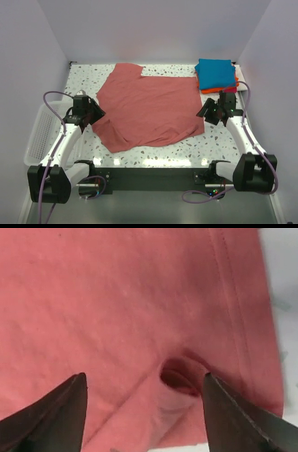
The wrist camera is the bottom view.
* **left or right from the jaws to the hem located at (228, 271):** right
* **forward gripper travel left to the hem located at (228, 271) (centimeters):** 4.9
